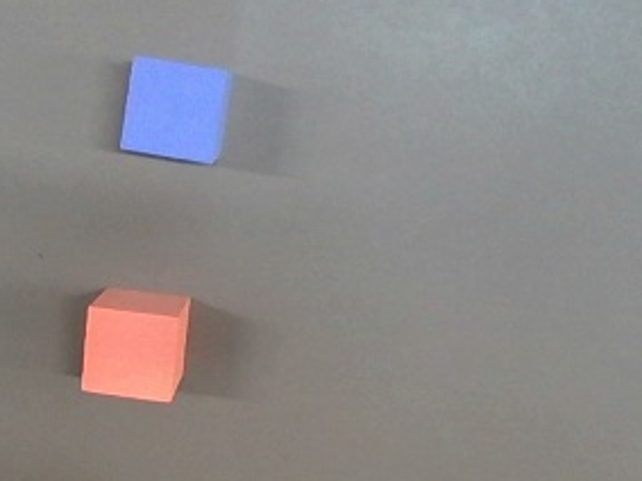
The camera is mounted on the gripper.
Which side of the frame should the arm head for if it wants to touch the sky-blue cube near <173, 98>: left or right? left
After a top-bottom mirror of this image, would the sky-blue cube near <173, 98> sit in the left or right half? left
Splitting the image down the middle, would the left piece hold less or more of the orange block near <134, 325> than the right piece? more
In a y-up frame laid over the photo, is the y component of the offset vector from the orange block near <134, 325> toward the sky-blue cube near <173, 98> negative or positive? positive
